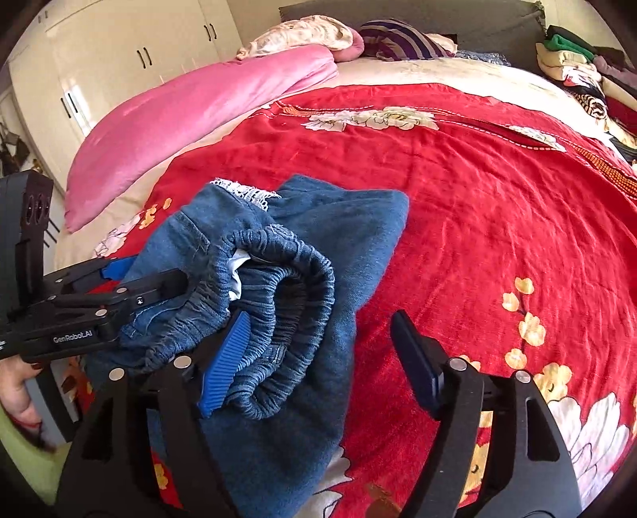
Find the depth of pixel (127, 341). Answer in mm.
approx. 102 millimeters

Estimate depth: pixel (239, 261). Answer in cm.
approx. 10.5 centimeters

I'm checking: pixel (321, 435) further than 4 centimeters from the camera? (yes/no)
yes

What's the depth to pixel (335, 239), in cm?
approx. 13.8 centimeters

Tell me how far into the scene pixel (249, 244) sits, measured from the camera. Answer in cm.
approx. 10.6 centimeters

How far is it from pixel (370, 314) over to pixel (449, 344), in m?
approx. 0.048 meters

